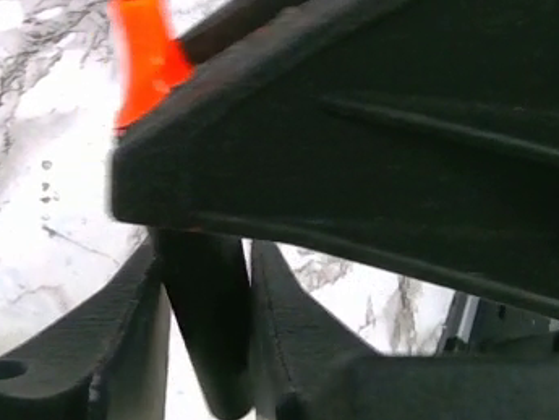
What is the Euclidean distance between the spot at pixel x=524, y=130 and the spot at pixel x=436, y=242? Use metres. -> approx 0.022 metres
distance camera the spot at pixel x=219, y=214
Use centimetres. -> Roughly 9.9 centimetres.
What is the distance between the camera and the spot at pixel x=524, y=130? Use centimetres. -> Roughly 8.7 centimetres.
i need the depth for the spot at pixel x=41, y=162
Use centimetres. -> 31.9 centimetres or so.
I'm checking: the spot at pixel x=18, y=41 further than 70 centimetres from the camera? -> nope
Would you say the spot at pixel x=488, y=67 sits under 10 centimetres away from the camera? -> yep
